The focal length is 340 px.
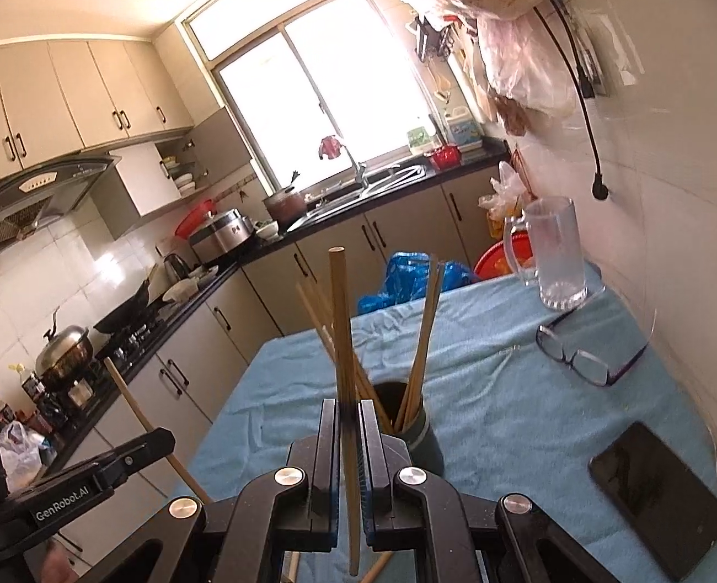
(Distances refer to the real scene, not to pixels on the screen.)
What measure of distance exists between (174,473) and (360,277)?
1197 mm

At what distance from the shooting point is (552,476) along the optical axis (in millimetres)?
246

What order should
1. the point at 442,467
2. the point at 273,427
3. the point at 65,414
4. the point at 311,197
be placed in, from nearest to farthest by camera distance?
the point at 442,467
the point at 273,427
the point at 65,414
the point at 311,197

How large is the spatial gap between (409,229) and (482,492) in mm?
1318

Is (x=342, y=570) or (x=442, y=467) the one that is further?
(x=442, y=467)

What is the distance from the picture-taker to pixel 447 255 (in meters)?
1.52

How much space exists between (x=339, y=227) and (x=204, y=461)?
123.8cm

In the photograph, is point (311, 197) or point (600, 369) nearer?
point (600, 369)

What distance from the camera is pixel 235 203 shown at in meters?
2.12

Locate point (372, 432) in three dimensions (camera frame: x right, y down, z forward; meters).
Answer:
(0.005, 0.042, 0.096)

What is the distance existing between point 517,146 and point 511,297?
2.813 feet

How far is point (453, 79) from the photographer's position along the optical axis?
147.3cm

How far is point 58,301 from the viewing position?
43.72 inches

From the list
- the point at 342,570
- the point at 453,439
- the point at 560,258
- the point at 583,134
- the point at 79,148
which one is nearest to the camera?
the point at 342,570

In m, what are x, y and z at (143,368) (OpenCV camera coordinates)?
(-0.764, 0.260, 1.005)

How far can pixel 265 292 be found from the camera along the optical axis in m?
1.78

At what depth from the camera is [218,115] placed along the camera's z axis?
1858 mm

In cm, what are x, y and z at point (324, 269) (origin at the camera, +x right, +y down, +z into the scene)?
(-16.6, -10.8, 166.2)

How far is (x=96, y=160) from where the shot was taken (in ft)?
3.48

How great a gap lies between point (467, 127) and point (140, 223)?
1.88 meters

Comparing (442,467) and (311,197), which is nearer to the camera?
(442,467)

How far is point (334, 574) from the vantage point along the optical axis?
23.9 centimetres

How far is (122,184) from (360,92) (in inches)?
56.35
